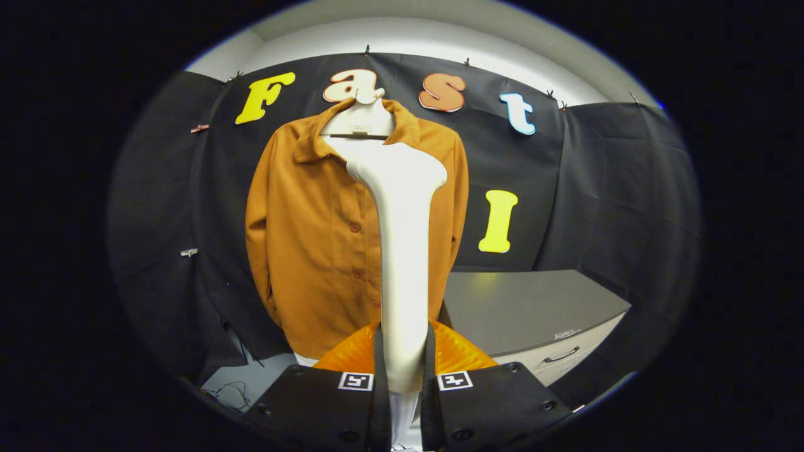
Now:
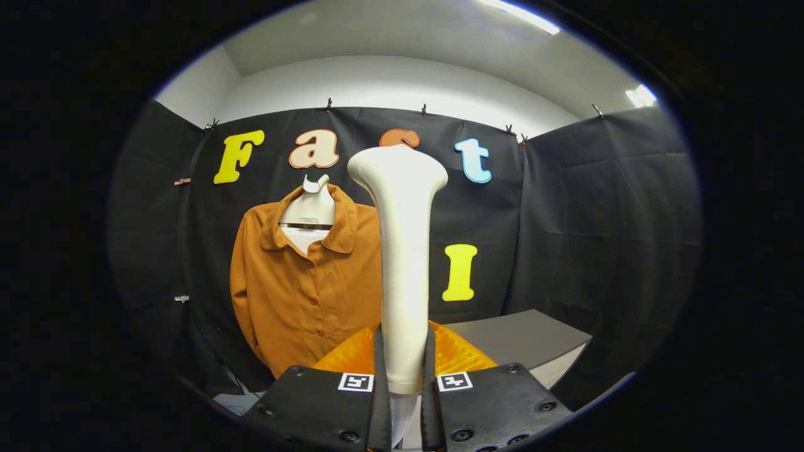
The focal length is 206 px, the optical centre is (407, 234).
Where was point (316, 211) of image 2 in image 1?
[369, 119]
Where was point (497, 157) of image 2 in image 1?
[539, 115]
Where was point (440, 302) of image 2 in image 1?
[475, 253]
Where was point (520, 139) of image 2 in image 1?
[560, 105]
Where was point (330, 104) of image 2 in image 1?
[369, 50]
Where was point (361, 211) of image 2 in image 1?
[423, 124]
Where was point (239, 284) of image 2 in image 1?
[258, 211]
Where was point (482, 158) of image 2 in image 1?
[527, 112]
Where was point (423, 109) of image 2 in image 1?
[466, 62]
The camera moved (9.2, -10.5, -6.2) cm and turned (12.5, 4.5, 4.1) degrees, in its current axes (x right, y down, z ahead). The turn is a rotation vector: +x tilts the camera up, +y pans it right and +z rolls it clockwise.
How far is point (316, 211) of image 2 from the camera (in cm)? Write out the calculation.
Same point in image 1: (369, 119)
Lens distortion: too large to triangulate
Depth ≈ 44.0 cm
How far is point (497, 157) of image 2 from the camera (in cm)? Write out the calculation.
Same point in image 1: (539, 115)
Lens distortion: too large to triangulate
Depth ≈ 98.6 cm
